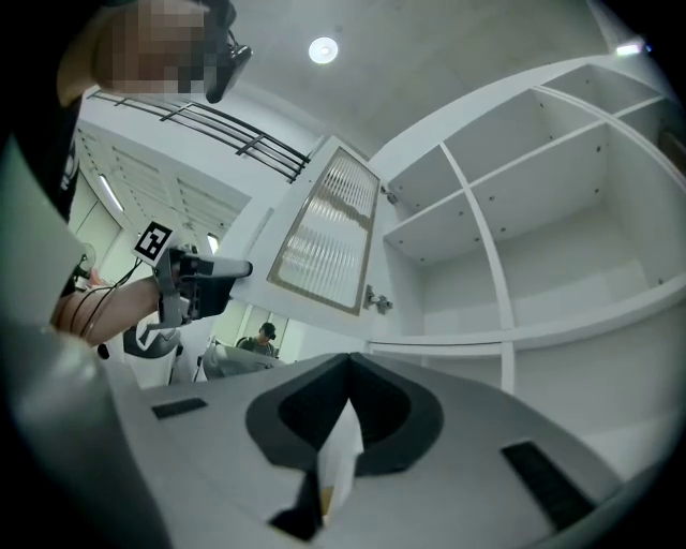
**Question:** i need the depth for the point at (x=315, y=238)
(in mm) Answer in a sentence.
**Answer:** From where the picture was taken, the point at (x=315, y=238) is about 360 millimeters away.

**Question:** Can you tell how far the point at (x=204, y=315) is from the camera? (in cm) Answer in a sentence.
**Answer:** Along the camera's viewing axis, the point at (x=204, y=315) is 20.9 centimeters out.

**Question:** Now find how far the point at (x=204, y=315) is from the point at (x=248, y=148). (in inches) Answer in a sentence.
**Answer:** The straight-line distance between the point at (x=248, y=148) and the point at (x=204, y=315) is 99.8 inches.

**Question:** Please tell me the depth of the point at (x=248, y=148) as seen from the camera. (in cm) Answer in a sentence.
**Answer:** The depth of the point at (x=248, y=148) is 166.5 centimeters.

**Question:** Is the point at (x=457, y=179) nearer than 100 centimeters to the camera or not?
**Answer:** yep

